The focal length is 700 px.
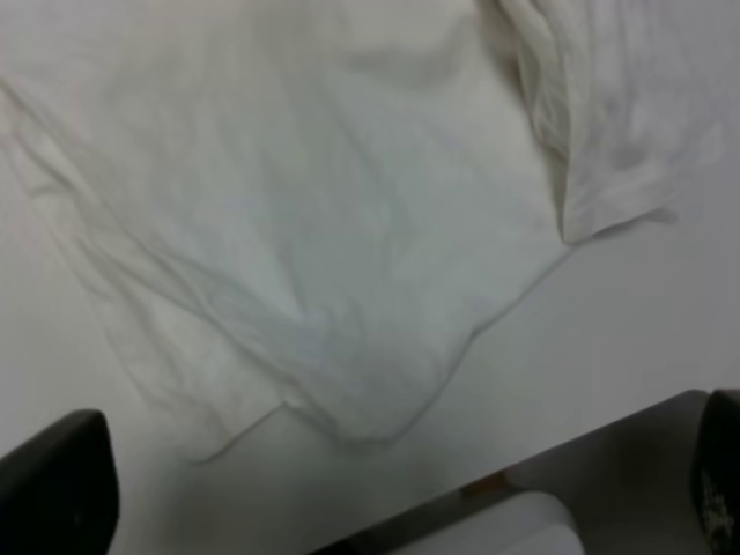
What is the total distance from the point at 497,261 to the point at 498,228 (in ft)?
0.061

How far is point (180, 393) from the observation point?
10.99 inches

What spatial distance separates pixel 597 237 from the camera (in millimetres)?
431

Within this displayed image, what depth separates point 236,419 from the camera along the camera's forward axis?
0.287m

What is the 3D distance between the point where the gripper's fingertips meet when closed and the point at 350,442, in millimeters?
207

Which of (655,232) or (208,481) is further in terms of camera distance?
(655,232)

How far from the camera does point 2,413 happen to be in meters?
0.251

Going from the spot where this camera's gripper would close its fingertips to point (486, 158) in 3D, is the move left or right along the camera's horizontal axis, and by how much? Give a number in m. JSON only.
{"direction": "right", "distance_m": 0.055}

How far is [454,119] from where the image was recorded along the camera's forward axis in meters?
0.366

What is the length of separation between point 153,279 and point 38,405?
61 mm

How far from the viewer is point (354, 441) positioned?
0.327 meters

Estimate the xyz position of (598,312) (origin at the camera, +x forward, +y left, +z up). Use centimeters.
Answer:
(42.8, -13.5, -1.9)

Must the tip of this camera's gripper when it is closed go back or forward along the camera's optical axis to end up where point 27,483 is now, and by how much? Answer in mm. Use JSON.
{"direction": "back", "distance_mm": 26}

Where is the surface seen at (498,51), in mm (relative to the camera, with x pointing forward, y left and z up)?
(386, -67, 126)

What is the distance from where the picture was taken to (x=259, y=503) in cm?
30.0

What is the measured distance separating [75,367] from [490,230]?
0.217 meters

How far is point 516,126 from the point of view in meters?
0.394

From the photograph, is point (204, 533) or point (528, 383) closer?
point (204, 533)

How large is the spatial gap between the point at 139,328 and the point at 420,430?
0.146m

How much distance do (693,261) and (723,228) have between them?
0.154ft

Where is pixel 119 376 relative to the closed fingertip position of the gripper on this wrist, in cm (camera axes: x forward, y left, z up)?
(14.9, 10.3, -0.6)

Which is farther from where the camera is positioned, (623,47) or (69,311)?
(623,47)

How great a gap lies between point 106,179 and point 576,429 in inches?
11.01

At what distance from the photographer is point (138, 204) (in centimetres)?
28.0

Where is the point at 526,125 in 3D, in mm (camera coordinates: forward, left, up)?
(399, -85, 89)
